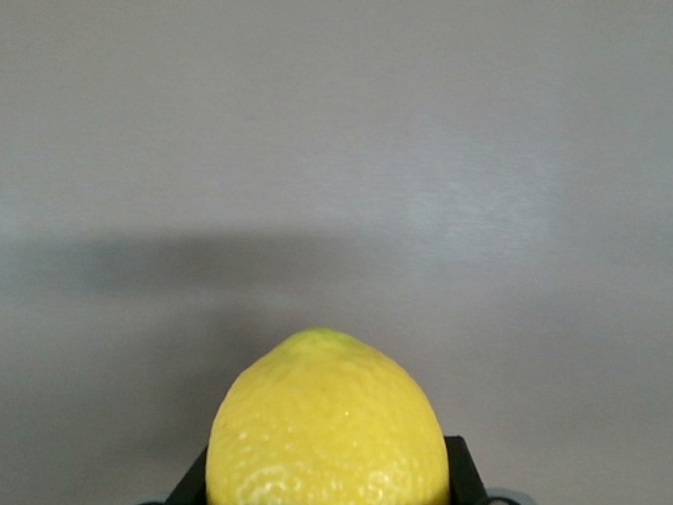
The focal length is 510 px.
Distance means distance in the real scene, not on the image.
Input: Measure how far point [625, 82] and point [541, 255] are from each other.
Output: 10.4 cm
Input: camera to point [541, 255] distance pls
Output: 27.2 cm
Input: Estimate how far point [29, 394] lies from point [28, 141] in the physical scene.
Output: 13.2 cm
